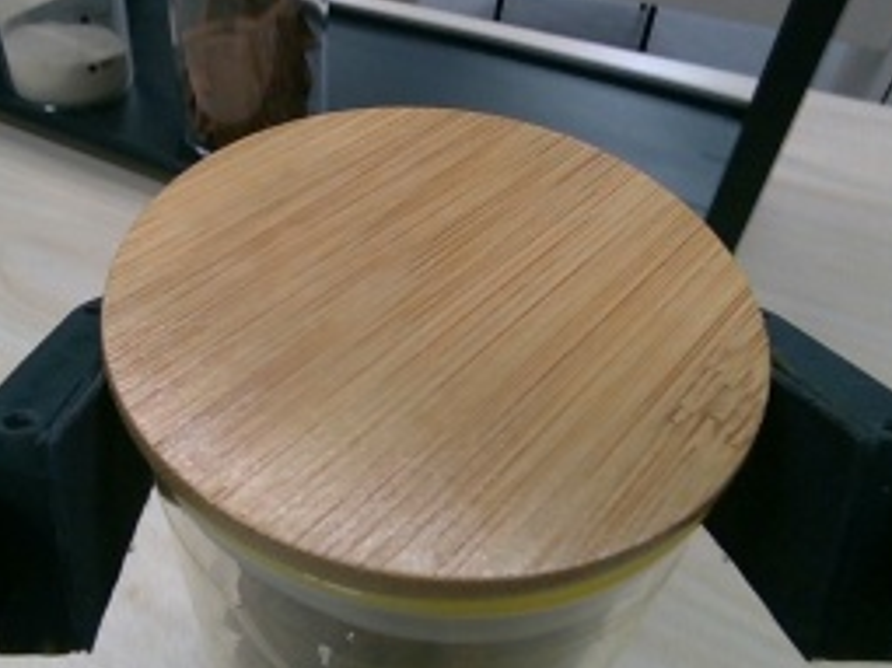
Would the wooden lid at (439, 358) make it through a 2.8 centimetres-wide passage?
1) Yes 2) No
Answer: 2) No
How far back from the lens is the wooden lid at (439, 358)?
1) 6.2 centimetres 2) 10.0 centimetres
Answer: 1) 6.2 centimetres
